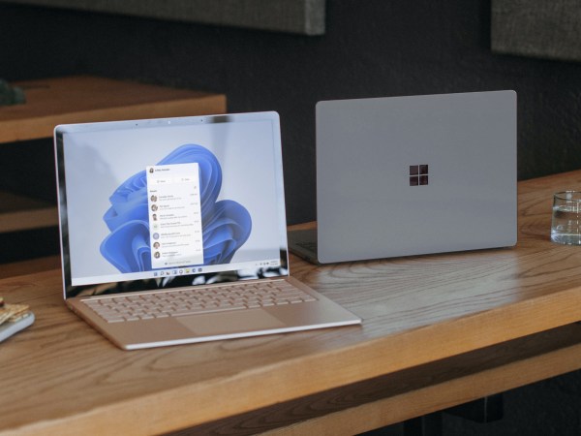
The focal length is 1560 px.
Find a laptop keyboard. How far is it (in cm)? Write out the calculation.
Position in the image: (198, 301)
Endpoints: (87, 305), (314, 297)
Span in the image = sqrt((314 - 87)**2 + (305 - 297)**2) = 227 px
Real span ~ 26.7 cm
Distance = focal length * real span / span in the image = 1560 * 26.7 / 227 = 183.5 cm
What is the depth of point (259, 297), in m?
1.845
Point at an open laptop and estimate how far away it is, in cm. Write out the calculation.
Position in the image: (179, 232)
Endpoints: (57, 153), (359, 322)
Span in the image = sqrt((359 - 57)**2 + (322 - 153)**2) = 346 px
Real span ~ 41.5 cm
Distance = focal length * real span / span in the image = 1560 * 41.5 / 346 = 187.1 cm
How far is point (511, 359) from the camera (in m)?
2.307
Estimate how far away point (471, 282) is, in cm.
191.1
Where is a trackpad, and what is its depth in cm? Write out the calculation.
Position in the image: (230, 322)
Endpoints: (176, 320), (283, 323)
Span in the image = sqrt((283 - 176)**2 + (323 - 320)**2) = 107 px
Real span ~ 12.0 cm
Distance = focal length * real span / span in the image = 1560 * 12.0 / 107 = 175.0 cm
